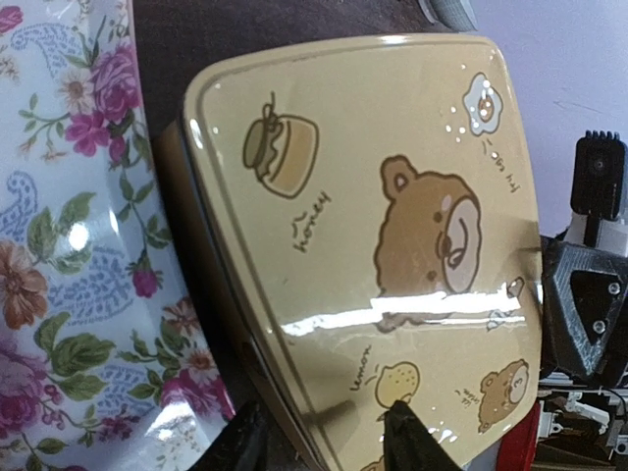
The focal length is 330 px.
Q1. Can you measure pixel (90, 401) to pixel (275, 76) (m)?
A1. 0.109

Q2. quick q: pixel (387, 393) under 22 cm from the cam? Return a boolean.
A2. true

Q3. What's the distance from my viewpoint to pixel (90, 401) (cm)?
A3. 7.8

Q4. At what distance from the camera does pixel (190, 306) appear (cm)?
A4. 9.7

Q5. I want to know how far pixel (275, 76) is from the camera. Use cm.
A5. 7.2

